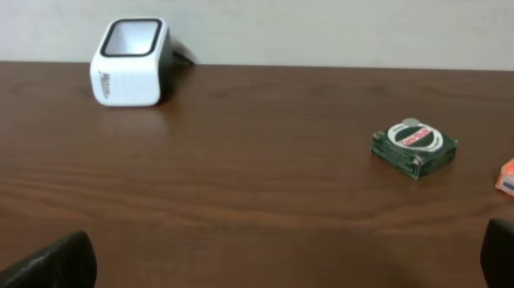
Input: If this photo were flipped left-to-right, on which side would the dark green Zam-Buk box located at (412, 146) appear, right or left?
A: left B: right
Output: A
Input: If the dark green Zam-Buk box located at (412, 146) had to be moved to sit on the centre marker, should it go right or left?
A: right B: left
Output: B
